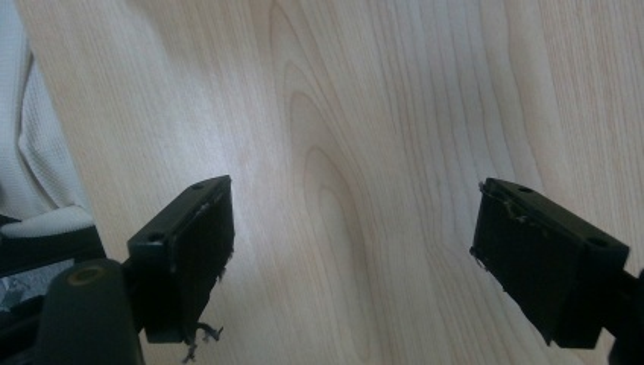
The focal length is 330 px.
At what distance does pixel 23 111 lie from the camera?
21.5cm

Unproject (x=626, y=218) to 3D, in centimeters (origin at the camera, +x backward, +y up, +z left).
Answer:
(-18.1, -2.0, -16.8)

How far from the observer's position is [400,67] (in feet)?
0.558

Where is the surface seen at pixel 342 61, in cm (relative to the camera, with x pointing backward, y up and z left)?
(-16.9, 6.2, -1.1)

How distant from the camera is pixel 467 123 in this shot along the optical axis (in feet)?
0.570

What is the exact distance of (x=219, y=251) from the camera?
0.090m

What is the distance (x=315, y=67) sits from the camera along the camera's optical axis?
17.0 cm

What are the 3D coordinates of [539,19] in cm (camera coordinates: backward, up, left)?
(-16.8, 8.3, -11.2)

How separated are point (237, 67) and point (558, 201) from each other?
0.186 m

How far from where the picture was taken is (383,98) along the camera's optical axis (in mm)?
172

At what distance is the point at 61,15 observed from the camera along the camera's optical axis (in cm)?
16.6

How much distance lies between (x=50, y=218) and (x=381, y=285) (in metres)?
0.262

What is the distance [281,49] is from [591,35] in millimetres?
159

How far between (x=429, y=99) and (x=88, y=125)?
17.9 centimetres

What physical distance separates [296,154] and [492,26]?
0.394ft

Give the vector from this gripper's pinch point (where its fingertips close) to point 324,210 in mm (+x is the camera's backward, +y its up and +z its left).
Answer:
(-66, -9, 7)

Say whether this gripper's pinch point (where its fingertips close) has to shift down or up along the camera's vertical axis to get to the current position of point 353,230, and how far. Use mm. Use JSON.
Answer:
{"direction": "down", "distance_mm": 20}

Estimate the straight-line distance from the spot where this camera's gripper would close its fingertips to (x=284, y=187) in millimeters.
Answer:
70

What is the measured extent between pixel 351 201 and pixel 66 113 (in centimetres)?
15.7

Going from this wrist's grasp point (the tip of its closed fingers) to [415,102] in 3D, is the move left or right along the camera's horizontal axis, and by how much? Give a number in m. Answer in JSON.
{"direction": "right", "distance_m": 0.040}

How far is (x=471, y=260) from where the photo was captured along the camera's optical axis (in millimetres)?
182

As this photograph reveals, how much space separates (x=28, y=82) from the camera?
214 millimetres
